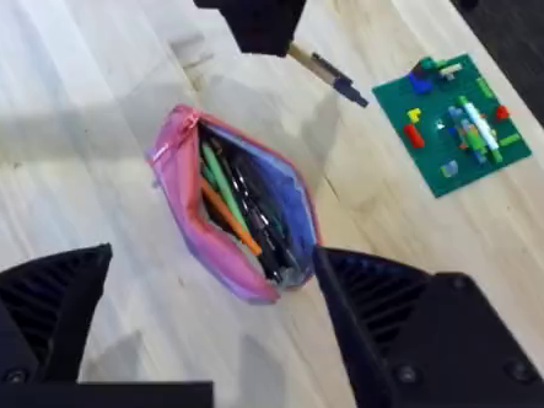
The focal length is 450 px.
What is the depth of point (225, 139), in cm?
44.5
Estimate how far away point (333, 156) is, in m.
0.544
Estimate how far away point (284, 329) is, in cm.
47.7
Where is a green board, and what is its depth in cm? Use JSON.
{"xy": [397, 97], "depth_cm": 57.7}
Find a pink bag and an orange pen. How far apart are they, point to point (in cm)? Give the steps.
Pink bag: at (173, 155), depth ≈ 44.4 cm
Orange pen: at (209, 192), depth ≈ 46.3 cm
Gap across the image ≈ 5.0 cm
Depth gap = 46.3 - 44.4 = 1.9 cm
Total distance = √(gap across the image² + depth gap²) = √(5.0² + 1.9²) = 5.3 cm
